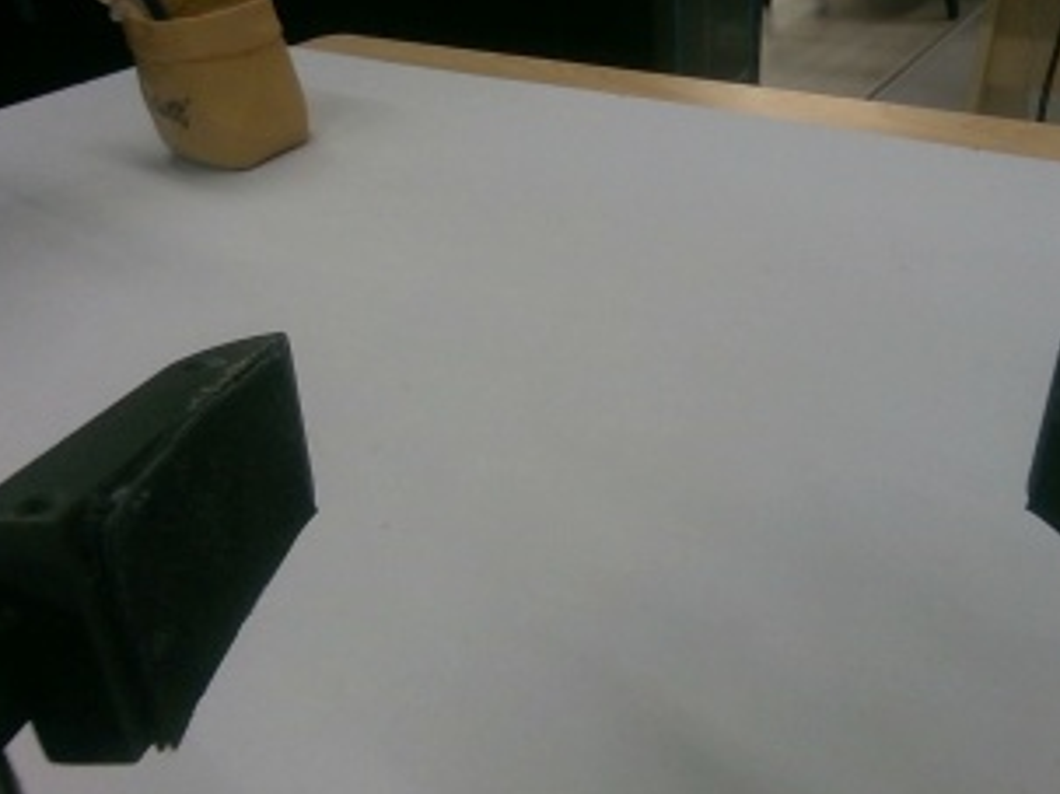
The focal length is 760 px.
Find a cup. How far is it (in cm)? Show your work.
Pixel: (222, 78)
Opposite edges: (146, 96), (284, 46)
Span in the image = sqrt((284 - 146)^2 + (96 - 46)^2) = 147 px
Real span ≈ 7.5 cm
Depth = focal length * real span / span in the image = 760 * 7.5 / 147 = 38.8 cm
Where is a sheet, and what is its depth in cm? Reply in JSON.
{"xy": [662, 278], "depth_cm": 29.1}
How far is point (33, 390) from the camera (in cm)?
26.5
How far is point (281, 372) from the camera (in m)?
0.083
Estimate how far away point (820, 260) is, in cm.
29.2
